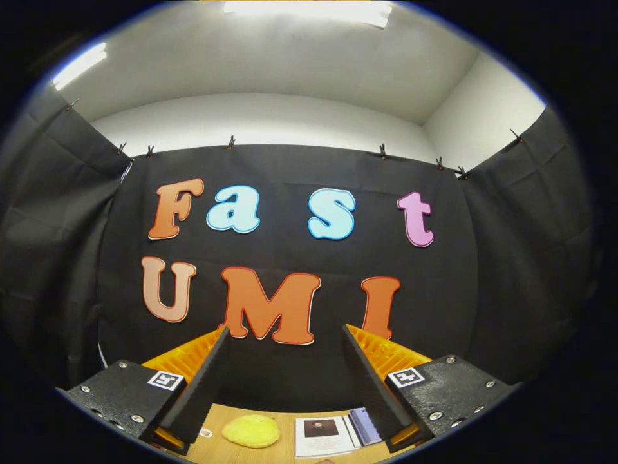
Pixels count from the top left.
(1) What's the camera depth reading for the pale room wall at (268,119) in metres? Format: JSON
Solution: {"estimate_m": 2.06}
(2) how far away is the pale room wall at (268,119) from the surface at (379,129)
Measure in metres. Format: JSON
Solution: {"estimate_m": 1.42}
(3) How far off is the surface at (436,356) from whoever took this picture in metres? Format: JSON
Solution: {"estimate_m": 0.66}
(4) How far apart are the surface at (247,385) and the surface at (436,356) in real space, point to point in metres? Format: JSON
Solution: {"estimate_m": 0.83}
